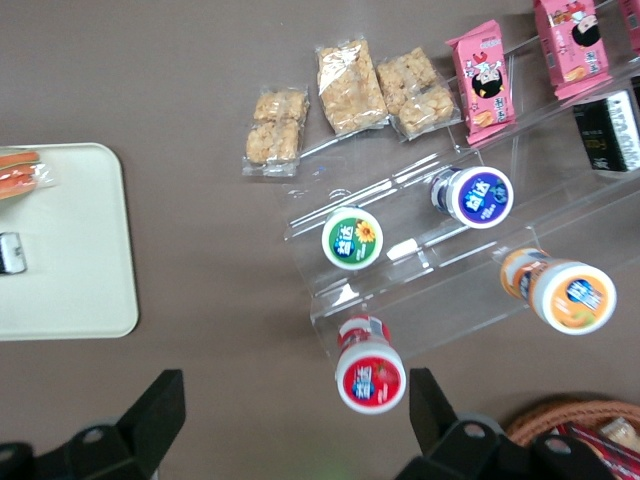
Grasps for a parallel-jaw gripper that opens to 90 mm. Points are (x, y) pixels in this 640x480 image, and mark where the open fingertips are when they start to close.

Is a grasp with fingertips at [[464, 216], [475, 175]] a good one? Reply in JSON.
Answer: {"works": false, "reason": "too_narrow"}

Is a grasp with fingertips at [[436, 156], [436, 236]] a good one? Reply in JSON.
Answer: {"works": false, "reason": "slips"}

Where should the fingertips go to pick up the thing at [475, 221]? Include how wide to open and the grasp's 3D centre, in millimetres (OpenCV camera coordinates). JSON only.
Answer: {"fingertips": [[462, 235], [477, 157]], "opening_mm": 75, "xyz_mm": [139, -42, 367]}

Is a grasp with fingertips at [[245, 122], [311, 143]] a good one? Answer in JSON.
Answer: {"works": true}

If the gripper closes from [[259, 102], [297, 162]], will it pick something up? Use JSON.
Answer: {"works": false, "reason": "too_narrow"}

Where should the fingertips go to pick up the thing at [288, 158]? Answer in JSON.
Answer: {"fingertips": [[245, 126], [311, 137]]}

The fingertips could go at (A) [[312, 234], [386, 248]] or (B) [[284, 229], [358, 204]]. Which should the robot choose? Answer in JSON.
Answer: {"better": "A", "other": "finger_hits_object"}

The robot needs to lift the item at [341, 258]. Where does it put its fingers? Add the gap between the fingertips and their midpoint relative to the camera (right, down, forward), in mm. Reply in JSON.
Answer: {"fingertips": [[313, 247], [388, 223]], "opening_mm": 76, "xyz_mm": [26, -5, 374]}

